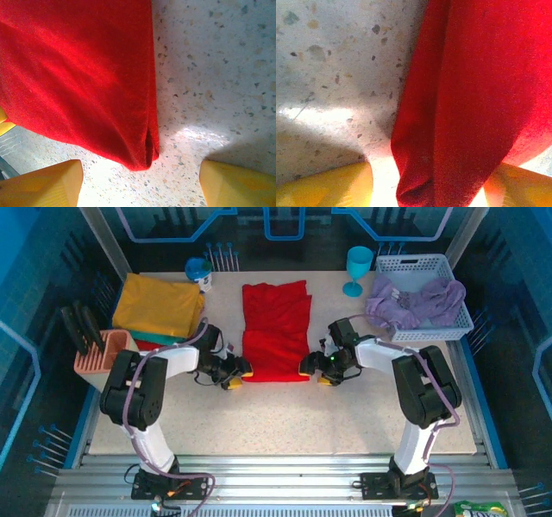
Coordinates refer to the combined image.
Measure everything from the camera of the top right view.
**Question:** Am I, at my fingertips, closer than 20 mm to the red t-shirt at column 516, row 62?
A) Yes
B) No
**Answer:** B

